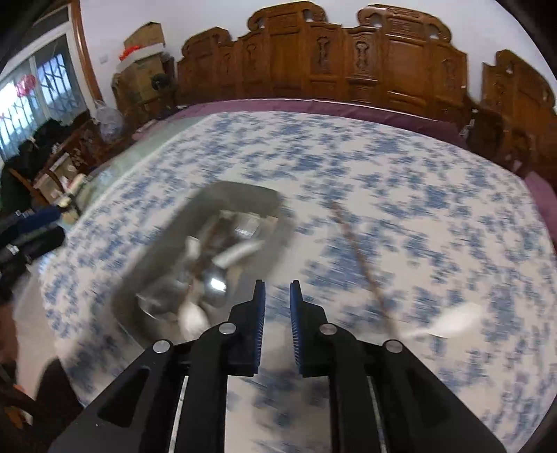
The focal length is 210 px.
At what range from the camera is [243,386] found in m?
0.157

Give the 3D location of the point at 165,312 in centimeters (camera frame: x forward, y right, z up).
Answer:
(18.5, -11.3, -7.8)

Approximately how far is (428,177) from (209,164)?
1.416ft

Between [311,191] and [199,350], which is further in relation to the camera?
[311,191]

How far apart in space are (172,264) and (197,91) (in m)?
1.722

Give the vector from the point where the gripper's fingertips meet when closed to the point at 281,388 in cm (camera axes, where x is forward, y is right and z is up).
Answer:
(2.4, 0.3, -9.7)

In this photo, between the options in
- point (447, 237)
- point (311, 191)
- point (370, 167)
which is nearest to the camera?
point (447, 237)

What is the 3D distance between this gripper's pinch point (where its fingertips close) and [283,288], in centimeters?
9.1

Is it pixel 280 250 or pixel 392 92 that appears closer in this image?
pixel 280 250

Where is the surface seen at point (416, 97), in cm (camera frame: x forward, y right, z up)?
(75.0, 71.4, 70.2)

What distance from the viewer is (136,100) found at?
123.3 centimetres

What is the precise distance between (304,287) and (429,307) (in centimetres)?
13.9

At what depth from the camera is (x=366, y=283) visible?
0.207 metres

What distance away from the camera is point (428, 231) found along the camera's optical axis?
0.235 m

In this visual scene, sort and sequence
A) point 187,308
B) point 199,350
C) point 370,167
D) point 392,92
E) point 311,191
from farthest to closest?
point 392,92 > point 370,167 > point 311,191 > point 187,308 > point 199,350

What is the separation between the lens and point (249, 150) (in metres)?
0.430

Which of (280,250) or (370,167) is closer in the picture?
(280,250)

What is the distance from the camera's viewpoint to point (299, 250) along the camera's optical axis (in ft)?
0.812

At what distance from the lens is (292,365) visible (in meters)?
0.166

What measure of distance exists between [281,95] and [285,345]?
1.340m

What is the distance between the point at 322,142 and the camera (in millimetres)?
415

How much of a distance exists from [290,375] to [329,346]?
0.123 metres

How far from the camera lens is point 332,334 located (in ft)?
0.240

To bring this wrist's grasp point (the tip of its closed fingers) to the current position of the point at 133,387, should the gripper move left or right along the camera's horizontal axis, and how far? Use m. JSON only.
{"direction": "left", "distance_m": 0.047}

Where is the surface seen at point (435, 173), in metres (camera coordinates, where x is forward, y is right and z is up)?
(0.313, 0.300, 0.118)

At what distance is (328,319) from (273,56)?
1418 mm

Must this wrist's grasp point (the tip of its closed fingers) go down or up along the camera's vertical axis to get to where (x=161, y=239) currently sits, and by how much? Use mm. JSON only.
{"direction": "up", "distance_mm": 31}
